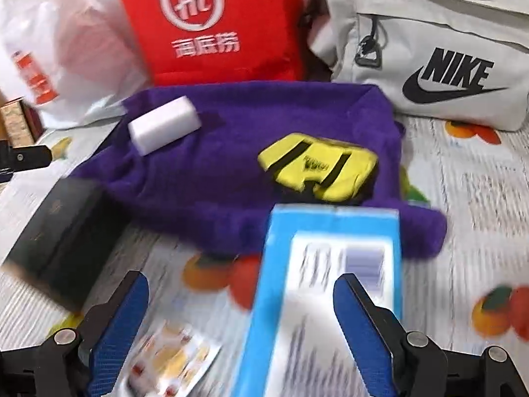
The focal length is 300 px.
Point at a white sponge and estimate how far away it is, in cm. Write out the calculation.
Position in the image: (164, 125)
Opposite edges: (131, 141), (195, 109)
Size in the image = √((195 - 131)² + (141 - 109)²) = 72 px
Physical size ≈ 8.7 cm
Distance from the camera = focal length · physical size / size in the image = 300 · 8.7 / 72 = 36.2 cm
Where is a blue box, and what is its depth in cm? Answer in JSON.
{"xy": [323, 330], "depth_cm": 14.9}
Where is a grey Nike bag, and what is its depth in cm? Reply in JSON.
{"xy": [442, 58], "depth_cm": 26.0}
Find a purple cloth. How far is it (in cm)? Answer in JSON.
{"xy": [234, 177], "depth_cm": 31.6}
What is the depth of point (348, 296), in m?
0.098
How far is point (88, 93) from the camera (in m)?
0.411
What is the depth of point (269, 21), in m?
0.319
